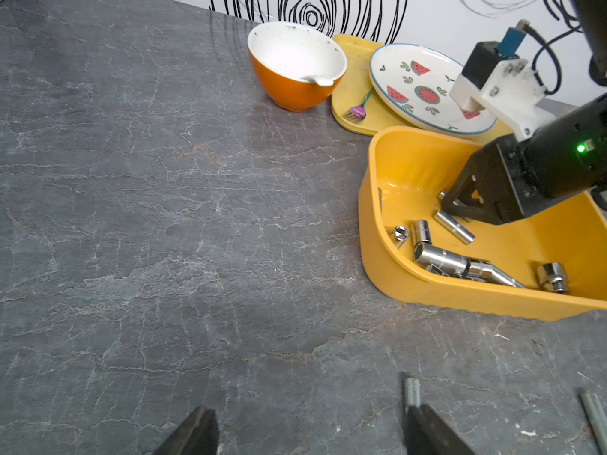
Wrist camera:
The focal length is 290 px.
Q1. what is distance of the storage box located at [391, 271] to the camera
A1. 8.8 inches

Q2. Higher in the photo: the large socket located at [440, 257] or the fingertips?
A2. the large socket located at [440, 257]

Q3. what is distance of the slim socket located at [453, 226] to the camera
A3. 12.4 inches

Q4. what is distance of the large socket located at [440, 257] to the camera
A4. 10.8 inches

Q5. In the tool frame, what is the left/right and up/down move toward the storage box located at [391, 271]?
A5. 2.5 inches right, 0.9 inches down

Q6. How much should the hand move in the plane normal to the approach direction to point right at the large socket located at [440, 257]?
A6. 4.9 inches right, 1.5 inches down

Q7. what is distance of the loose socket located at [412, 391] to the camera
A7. 8.6 inches

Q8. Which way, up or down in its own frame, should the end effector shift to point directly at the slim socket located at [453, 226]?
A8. down

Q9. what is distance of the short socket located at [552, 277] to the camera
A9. 11.6 inches

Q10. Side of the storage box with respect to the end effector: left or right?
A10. right

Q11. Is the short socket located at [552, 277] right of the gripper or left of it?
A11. right

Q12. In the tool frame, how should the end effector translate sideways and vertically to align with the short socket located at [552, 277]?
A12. 9.8 inches right, 2.5 inches down

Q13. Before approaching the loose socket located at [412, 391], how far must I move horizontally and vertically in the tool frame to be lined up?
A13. 3.1 inches right, 3.9 inches down

